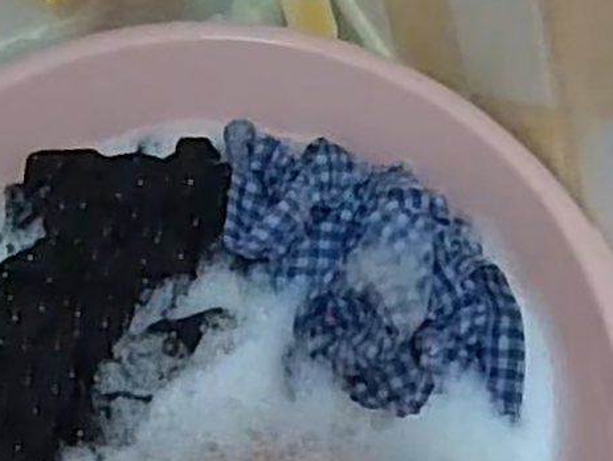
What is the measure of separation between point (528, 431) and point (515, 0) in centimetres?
25.9

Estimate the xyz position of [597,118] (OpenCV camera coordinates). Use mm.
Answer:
(165, -63, 560)

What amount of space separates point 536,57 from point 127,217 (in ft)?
0.864

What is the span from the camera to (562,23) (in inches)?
22.06

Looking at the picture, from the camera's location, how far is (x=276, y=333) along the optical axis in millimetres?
586

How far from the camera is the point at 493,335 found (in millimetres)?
583

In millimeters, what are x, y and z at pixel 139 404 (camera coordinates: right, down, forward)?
(-98, 102, 564)

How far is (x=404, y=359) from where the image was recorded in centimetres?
52.9

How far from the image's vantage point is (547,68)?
1.928 ft

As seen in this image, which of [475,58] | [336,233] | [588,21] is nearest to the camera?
[588,21]

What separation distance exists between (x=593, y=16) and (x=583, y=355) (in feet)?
0.621

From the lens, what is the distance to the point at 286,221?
572 mm

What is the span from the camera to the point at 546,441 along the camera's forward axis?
1.874ft

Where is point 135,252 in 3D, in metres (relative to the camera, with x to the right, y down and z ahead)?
(-0.101, 0.013, 0.574)

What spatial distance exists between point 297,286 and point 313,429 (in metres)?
0.090

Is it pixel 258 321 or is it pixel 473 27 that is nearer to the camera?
pixel 258 321

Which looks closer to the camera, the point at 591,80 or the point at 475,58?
the point at 591,80

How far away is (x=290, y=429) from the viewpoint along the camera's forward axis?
0.573 m

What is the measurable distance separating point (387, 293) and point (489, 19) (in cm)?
21.9

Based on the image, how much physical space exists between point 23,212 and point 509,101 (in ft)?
1.056

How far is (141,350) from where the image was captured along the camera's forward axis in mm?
568

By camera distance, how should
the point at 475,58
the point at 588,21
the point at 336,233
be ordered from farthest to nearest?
the point at 475,58 > the point at 336,233 > the point at 588,21

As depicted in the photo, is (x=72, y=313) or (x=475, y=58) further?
(x=475, y=58)
